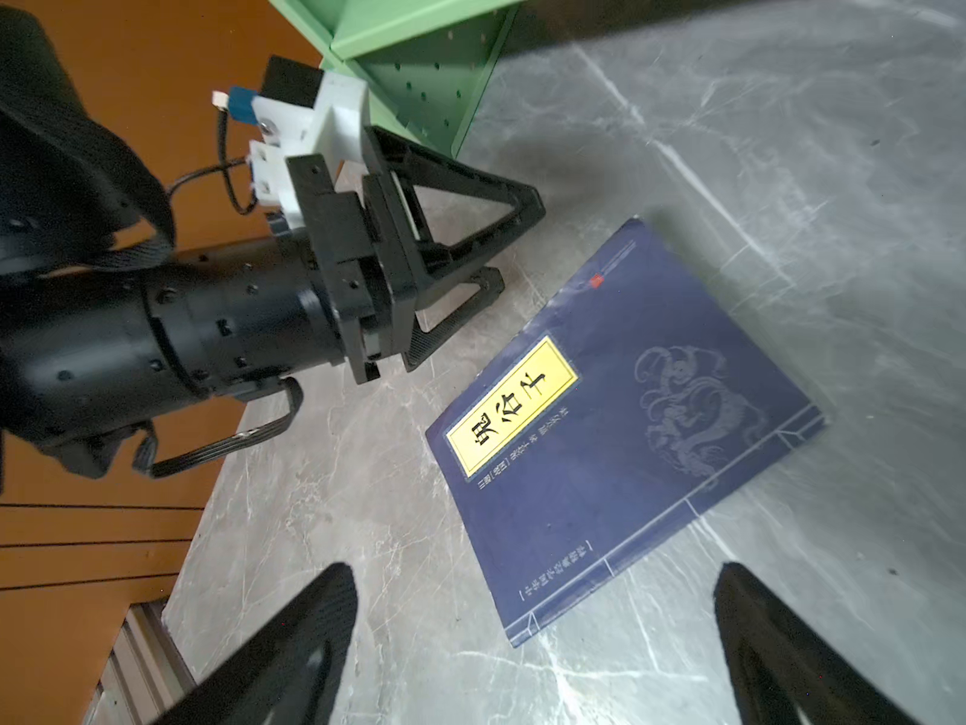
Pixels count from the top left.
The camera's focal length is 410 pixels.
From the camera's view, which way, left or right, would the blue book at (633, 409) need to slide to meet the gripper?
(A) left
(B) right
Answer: A
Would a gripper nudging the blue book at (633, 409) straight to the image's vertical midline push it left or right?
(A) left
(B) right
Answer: A
